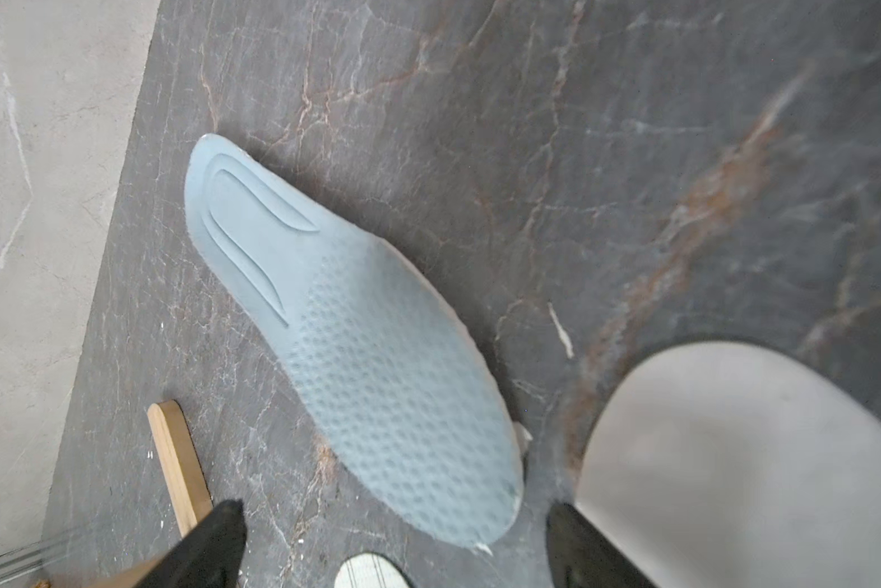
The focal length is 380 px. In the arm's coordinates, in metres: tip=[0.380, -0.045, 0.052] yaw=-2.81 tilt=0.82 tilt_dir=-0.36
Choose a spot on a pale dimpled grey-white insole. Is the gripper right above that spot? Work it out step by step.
Pale dimpled grey-white insole: at (444, 450)
Spot straight below the gripper: (472, 474)
Gap right in the picture ≈ -0.011 m
Gap up in the picture ≈ 0.005 m
Picture right, in the arm's axes = (cos(yaw), sin(yaw)) = (cos(-2.81), sin(-2.81)) = (-0.946, -0.326)
Picture up, in the arm's axes = (-sin(yaw), cos(yaw)) = (0.326, -0.946)
Move = gap right × picture right + gap up × picture up = -0.011 × (-0.946, -0.326) + 0.005 × (0.326, -0.946) = (0.012, -0.001) m
New position = tip + move = (0.380, -0.045) + (0.012, -0.001) = (0.392, -0.046) m
Distance to move = √(0.012² + (-0.001)²) = 0.012 m
Lined up (within 0.02 m)? 0.012 < 0.02, so yes
